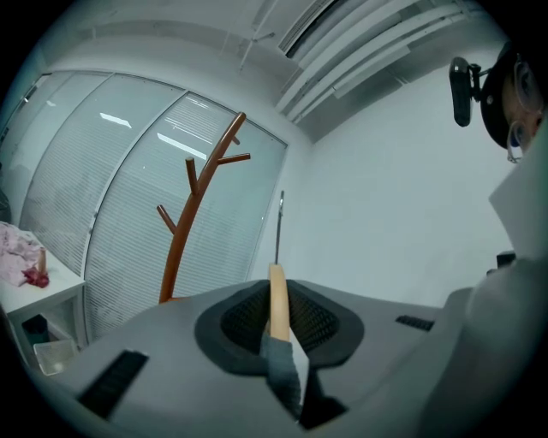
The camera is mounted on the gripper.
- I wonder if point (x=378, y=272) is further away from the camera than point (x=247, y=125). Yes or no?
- no
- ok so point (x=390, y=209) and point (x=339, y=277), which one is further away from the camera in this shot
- point (x=339, y=277)
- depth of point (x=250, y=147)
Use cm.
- 93.1 cm
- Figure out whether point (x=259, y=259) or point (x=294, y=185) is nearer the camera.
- point (x=259, y=259)
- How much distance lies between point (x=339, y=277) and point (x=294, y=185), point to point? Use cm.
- 77.5 cm
